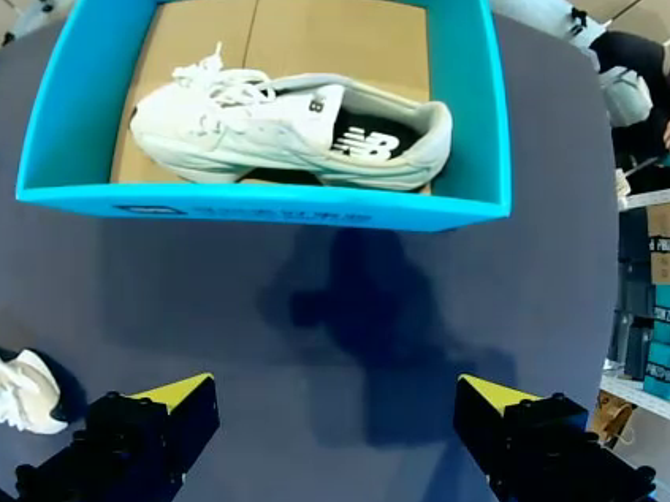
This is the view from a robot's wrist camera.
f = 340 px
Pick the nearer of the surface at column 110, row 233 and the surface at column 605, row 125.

the surface at column 110, row 233

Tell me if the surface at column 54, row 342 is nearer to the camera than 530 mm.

yes

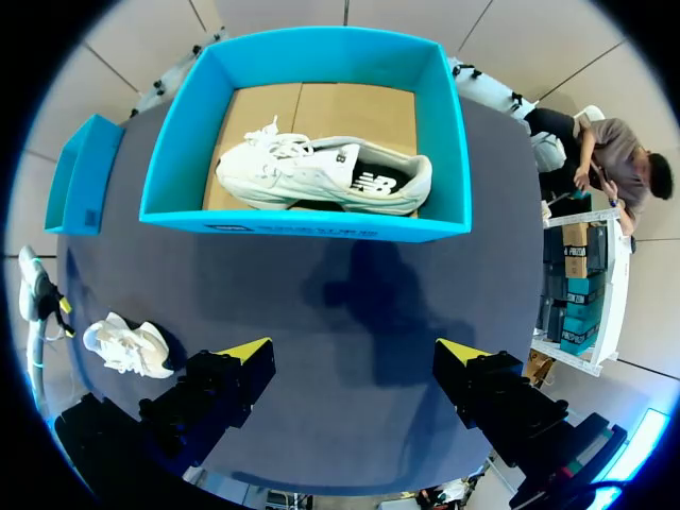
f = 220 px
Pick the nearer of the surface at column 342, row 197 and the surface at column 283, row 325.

the surface at column 342, row 197

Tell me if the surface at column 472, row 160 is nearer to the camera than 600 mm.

yes

